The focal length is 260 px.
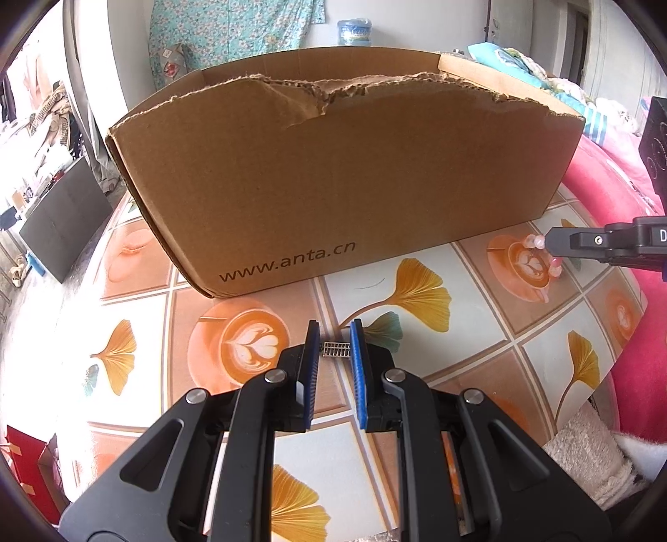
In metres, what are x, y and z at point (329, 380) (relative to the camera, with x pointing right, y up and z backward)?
(-0.003, -0.056, -0.116)

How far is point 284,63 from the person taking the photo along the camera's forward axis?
210 millimetres

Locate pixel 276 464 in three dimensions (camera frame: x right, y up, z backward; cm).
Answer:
(-2.7, -9.1, -8.8)

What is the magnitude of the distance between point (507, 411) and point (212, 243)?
0.564 ft

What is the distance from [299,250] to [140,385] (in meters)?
0.13

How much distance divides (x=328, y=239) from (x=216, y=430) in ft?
0.33

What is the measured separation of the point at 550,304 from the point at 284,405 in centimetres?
18.1

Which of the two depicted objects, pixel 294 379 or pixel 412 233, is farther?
pixel 412 233

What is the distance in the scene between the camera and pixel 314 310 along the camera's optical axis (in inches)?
5.53

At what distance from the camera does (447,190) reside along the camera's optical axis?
0.13 meters

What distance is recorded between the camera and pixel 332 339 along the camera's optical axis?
0.13 meters

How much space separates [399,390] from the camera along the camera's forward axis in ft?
0.24

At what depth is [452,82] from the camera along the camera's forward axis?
0.07 m

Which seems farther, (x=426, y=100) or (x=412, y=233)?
(x=412, y=233)

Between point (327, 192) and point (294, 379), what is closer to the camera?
point (294, 379)

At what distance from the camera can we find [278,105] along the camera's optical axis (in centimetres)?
7.1

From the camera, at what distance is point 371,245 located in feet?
0.48

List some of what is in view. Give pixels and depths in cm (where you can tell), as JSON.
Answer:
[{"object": "torn brown cardboard box", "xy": [333, 166], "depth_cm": 9.7}, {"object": "white fluffy towel", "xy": [584, 457]}, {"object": "pink blanket", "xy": [609, 174]}, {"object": "table", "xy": [416, 259], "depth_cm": 16.1}, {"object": "bracelet", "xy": [542, 251]}]
